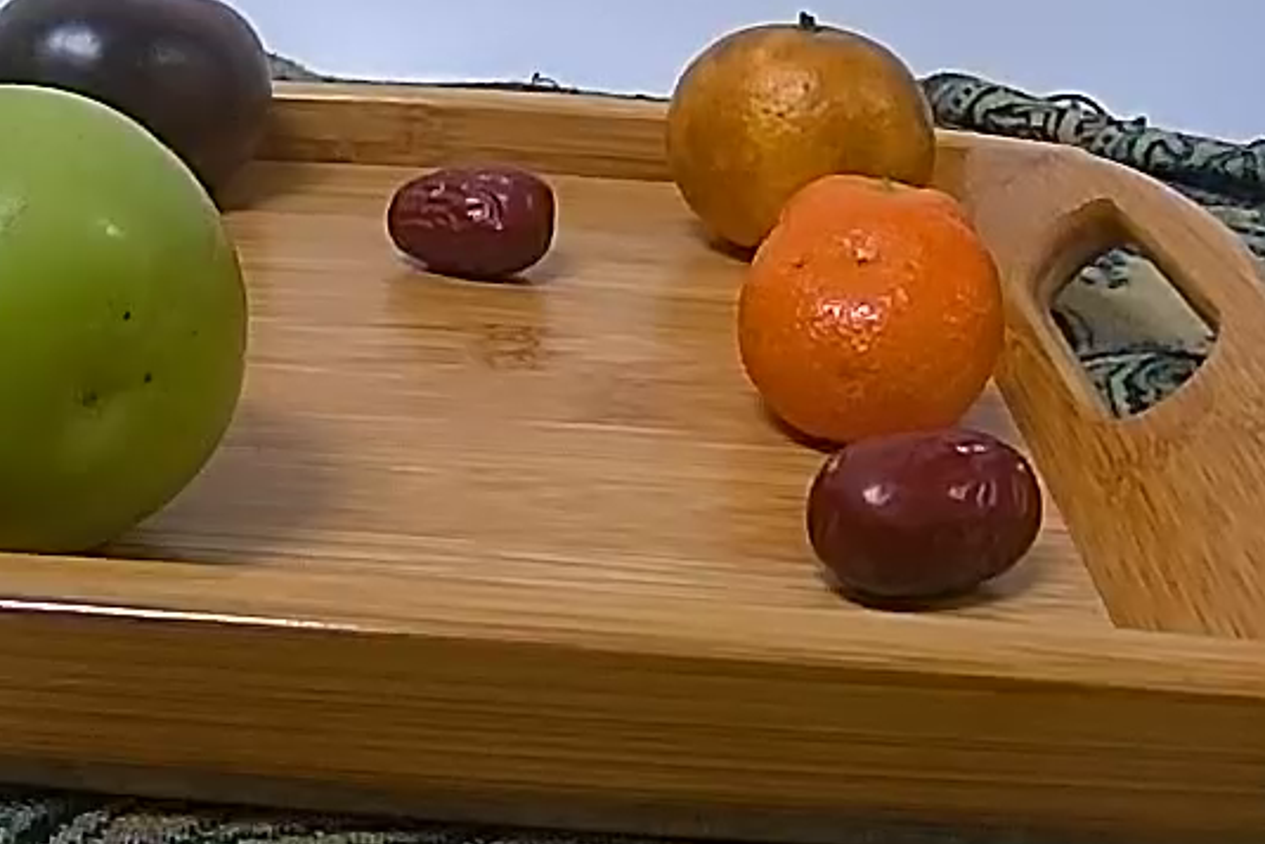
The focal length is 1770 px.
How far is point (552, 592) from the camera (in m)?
0.221
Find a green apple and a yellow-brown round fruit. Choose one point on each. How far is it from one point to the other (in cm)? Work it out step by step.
Green apple: pixel (8, 296), depth ~ 18.6 cm
Yellow-brown round fruit: pixel (783, 102), depth ~ 32.2 cm
Offset in the image plane ~ 12.2 cm
Depth offset = 32.2 - 18.6 = 13.6 cm
Total distance = sqrt(offset in the image plane**2 + depth offset**2) = sqrt(12.2**2 + 13.6**2) = 18.3 cm
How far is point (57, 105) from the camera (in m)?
0.199
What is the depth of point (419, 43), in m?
0.687
